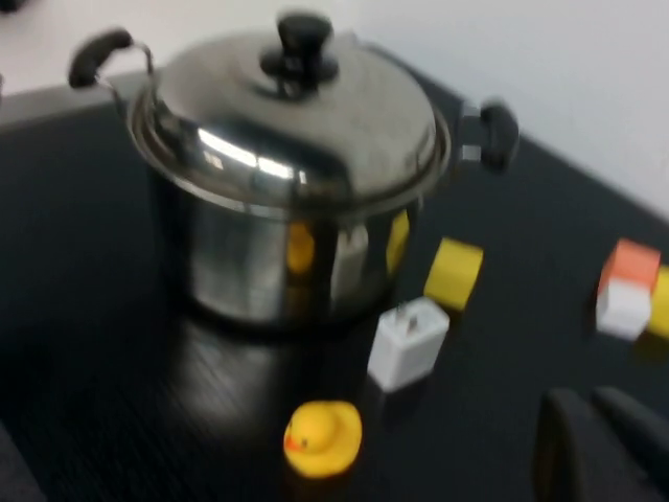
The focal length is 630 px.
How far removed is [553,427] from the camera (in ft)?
0.348

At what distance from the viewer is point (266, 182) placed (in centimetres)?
39.2

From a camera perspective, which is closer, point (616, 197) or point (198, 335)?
point (198, 335)

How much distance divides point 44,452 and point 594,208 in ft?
1.791

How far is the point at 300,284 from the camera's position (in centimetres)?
45.5

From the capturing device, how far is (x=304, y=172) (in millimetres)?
392

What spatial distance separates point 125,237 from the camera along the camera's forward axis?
1.788 feet

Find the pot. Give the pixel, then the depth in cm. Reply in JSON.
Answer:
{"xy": [283, 220], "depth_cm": 40.2}

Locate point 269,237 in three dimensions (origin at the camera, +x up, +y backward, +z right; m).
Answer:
(0.018, -0.418, -0.042)

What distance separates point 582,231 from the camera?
0.627 m

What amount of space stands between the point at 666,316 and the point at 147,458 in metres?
0.425

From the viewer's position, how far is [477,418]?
0.453 m

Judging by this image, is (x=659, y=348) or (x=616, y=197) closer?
(x=659, y=348)

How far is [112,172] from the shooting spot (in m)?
0.607

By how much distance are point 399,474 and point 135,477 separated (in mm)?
166

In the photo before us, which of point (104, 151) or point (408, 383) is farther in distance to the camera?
point (104, 151)

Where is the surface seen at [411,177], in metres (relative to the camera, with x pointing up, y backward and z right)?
(0.059, -0.429, 0.053)
